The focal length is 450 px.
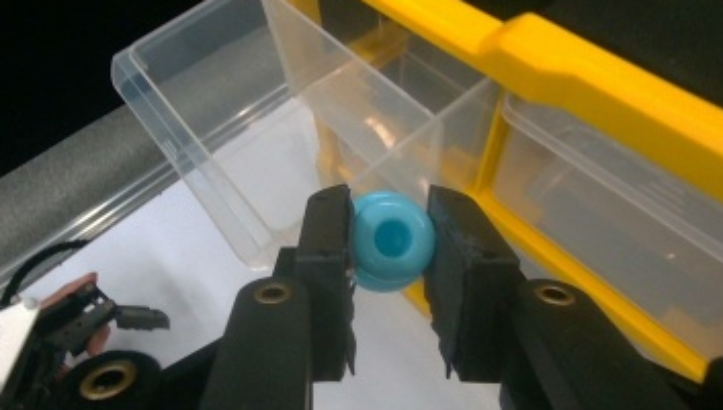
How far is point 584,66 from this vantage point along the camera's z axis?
0.419 ft

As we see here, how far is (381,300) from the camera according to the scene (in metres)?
0.418

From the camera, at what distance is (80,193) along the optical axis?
51.71 inches

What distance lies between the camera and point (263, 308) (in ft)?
0.218

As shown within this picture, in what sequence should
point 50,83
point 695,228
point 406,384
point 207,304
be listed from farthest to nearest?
point 50,83 > point 207,304 > point 406,384 > point 695,228

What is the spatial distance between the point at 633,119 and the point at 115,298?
0.466 m

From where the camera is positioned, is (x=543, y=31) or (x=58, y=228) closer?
(x=543, y=31)

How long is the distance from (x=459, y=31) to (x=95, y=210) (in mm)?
1399

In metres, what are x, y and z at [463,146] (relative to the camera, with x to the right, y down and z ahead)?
(0.040, -0.023, 0.177)

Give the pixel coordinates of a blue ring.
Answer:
(388,238)

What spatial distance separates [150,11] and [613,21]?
1295 millimetres

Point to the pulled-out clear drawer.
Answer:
(218, 109)

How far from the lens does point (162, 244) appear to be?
18.33 inches

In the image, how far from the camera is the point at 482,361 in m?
0.080

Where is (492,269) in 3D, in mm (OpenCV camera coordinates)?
(22, 11, 75)

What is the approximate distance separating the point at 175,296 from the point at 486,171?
1.150 ft

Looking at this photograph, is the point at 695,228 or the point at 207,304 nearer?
the point at 695,228

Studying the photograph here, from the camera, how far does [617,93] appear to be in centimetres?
12.3

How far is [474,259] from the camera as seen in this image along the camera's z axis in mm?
75
